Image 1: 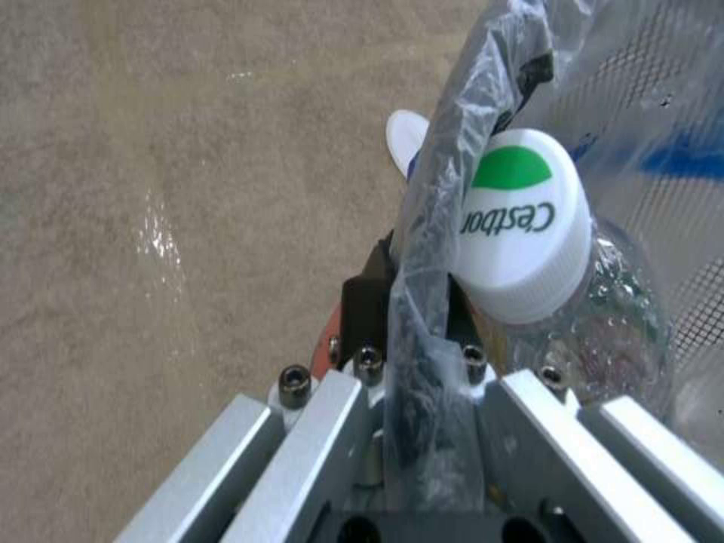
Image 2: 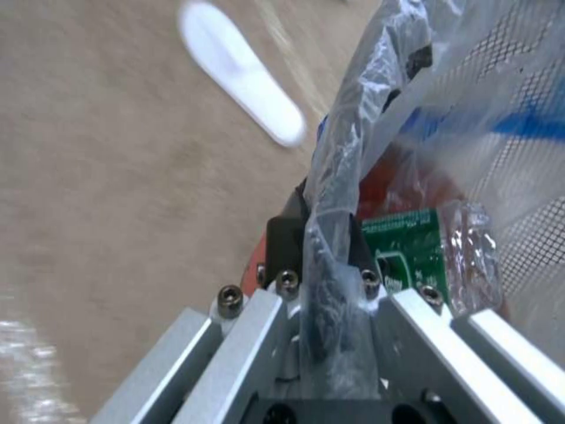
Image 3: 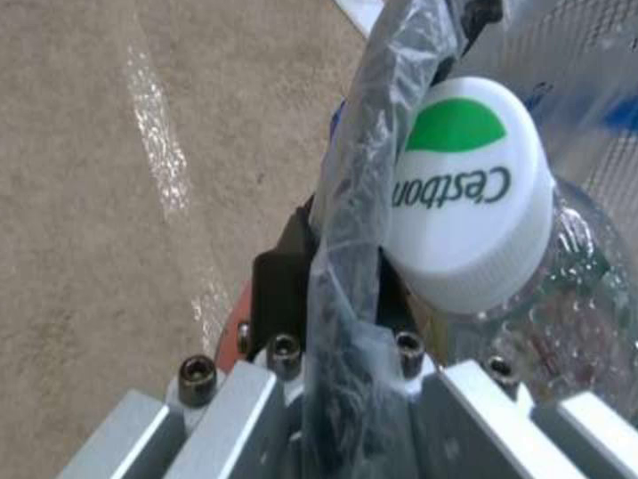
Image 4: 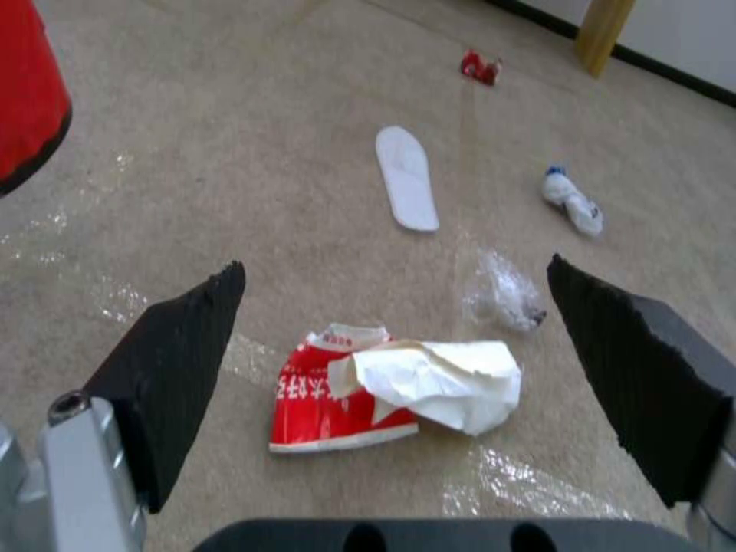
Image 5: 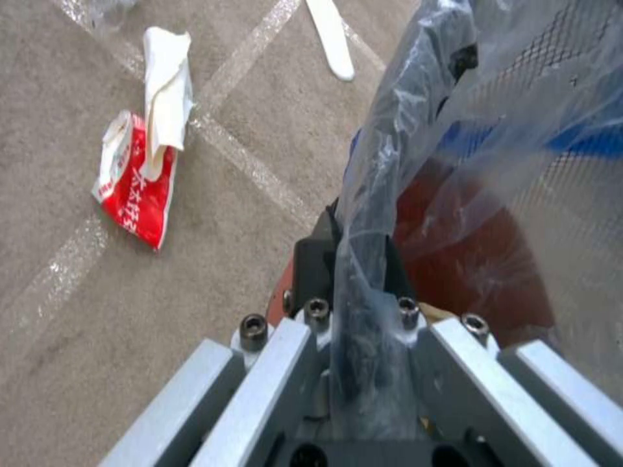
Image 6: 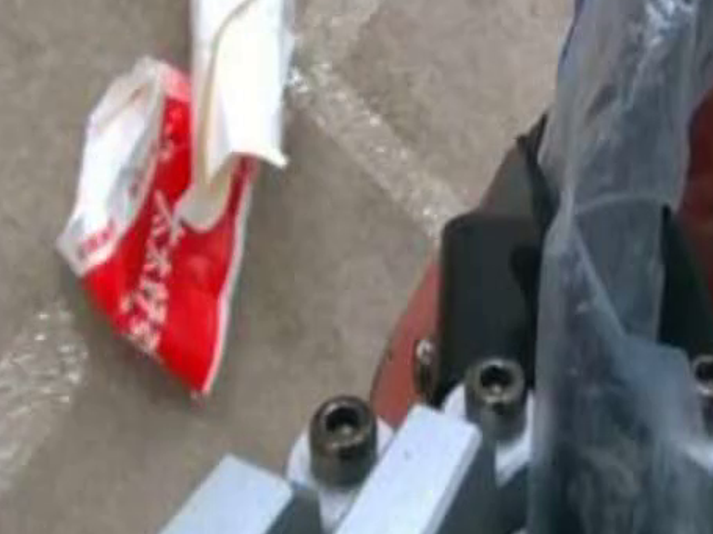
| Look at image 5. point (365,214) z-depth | 10.1 centimeters. |
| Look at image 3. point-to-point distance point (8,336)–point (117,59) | 28.2 centimeters. |
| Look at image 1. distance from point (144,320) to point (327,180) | 26.8 centimeters. |
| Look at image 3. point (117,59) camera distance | 51.7 centimeters. |
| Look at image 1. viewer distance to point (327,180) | 52.9 centimeters. |
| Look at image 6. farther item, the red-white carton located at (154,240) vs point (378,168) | Point (378,168). |
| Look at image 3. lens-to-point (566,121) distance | 18.1 centimeters. |
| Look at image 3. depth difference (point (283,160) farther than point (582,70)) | 40.2 centimeters. |
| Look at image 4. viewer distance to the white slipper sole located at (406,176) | 73.8 centimeters. |
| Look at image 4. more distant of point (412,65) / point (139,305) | Point (412,65). |
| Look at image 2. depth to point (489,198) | 17.6 centimeters. |
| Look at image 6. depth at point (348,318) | 53.8 centimeters. |
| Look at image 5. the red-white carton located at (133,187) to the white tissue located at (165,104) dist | 10.1 centimeters. |
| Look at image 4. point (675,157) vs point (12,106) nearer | Point (12,106). |
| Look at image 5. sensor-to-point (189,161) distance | 53.6 centimeters. |
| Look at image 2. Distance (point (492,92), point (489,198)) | 5.0 centimeters. |
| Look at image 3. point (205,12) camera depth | 61.2 centimeters. |
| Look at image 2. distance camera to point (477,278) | 16.6 centimeters. |
